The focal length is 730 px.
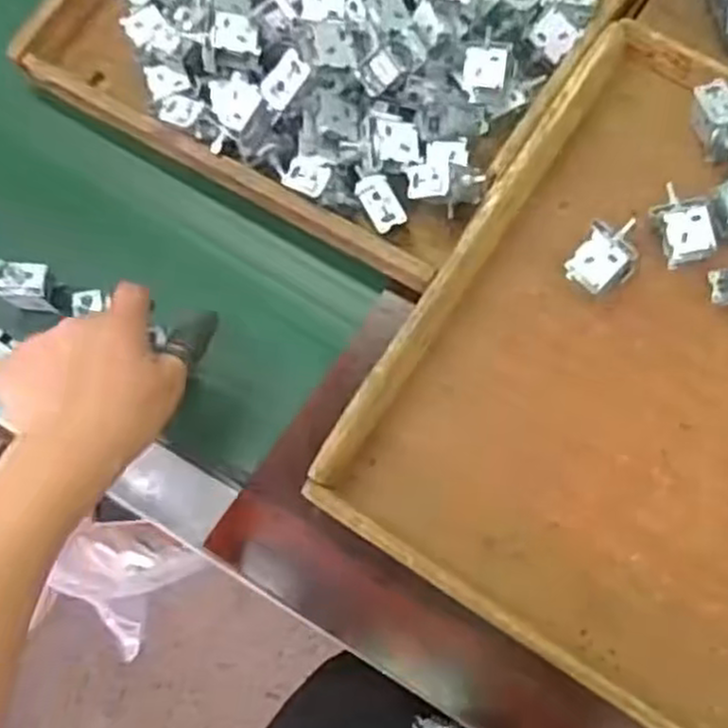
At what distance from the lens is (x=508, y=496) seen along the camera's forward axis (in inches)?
19.66

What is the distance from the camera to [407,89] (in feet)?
1.824

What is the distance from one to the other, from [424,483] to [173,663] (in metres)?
0.857

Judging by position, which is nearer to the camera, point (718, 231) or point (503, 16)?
point (718, 231)

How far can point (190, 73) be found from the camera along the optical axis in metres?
0.624

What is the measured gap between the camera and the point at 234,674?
119.0cm

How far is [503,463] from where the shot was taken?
0.505 metres

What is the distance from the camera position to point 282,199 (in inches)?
22.46

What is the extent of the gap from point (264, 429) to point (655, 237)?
1.098 feet

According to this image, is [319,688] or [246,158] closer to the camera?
[319,688]

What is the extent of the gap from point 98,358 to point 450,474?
0.751 ft

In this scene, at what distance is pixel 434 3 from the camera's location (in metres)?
0.538

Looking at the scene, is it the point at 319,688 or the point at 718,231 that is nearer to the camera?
the point at 718,231

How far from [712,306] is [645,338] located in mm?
53

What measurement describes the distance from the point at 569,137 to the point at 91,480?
1.251 feet

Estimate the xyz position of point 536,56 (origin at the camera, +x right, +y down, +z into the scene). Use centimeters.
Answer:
(13.7, -23.5, 56.8)

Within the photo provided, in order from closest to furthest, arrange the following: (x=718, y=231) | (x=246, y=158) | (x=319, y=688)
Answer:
(x=718, y=231), (x=319, y=688), (x=246, y=158)

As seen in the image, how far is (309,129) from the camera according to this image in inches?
22.02

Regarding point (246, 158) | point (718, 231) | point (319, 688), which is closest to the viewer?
point (718, 231)

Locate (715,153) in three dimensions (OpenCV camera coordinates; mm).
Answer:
(249, -149, 490)

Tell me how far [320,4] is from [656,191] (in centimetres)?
27.2

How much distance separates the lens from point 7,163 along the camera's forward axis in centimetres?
71.7

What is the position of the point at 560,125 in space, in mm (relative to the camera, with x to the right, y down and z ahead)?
(138, -164, 502)
